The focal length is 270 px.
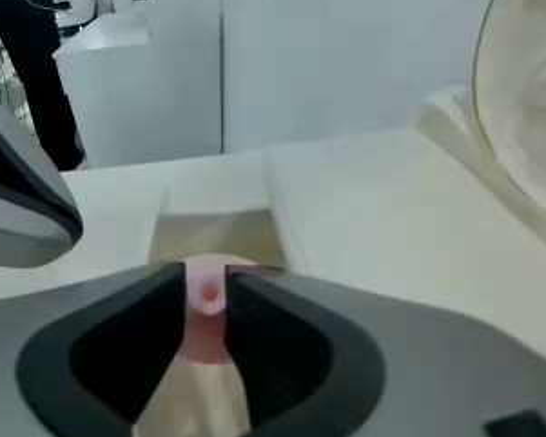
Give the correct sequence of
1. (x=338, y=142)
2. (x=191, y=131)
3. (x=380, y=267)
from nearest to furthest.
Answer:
(x=380, y=267) → (x=338, y=142) → (x=191, y=131)

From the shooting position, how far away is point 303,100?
16.08 inches

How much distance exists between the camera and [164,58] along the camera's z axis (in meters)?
0.759

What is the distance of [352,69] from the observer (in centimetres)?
28.6

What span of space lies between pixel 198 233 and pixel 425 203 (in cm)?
13.1

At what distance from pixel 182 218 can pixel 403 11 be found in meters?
0.249

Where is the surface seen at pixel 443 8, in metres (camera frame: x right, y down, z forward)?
(0.142, -0.145, 0.162)

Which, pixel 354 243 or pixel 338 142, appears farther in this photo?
pixel 338 142

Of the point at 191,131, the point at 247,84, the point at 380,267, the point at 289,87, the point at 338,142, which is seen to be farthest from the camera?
the point at 191,131

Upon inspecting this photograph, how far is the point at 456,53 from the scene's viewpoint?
0.171 m

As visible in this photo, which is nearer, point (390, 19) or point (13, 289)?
point (13, 289)

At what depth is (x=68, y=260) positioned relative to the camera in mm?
188

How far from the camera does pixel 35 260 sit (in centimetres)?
8.6

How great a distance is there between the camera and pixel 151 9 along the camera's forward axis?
2.040 feet

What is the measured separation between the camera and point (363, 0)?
22.8 cm

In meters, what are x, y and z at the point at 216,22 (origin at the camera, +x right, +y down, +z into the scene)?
(-0.161, -0.634, 0.731)

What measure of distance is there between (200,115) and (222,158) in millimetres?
780

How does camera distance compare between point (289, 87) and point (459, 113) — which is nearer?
point (459, 113)

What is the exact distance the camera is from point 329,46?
1.012 ft

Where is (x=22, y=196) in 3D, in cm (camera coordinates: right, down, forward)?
(-9.5, -0.2, 8.0)

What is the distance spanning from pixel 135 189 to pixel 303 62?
30.9 cm

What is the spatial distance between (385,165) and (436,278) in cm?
7.7

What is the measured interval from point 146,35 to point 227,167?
2.773ft
